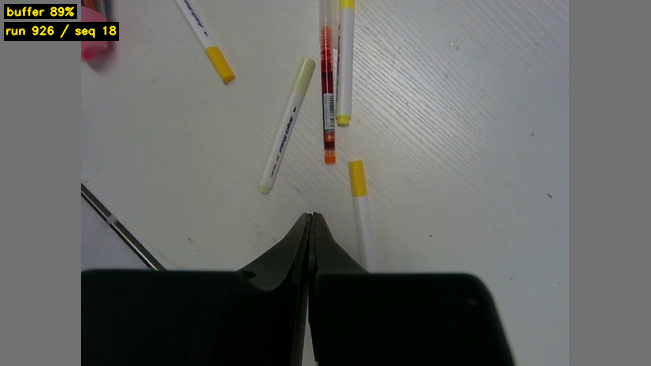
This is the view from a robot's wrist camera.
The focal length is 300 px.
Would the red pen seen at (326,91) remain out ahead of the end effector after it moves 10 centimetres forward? Yep
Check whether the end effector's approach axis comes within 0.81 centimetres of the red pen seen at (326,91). Nope
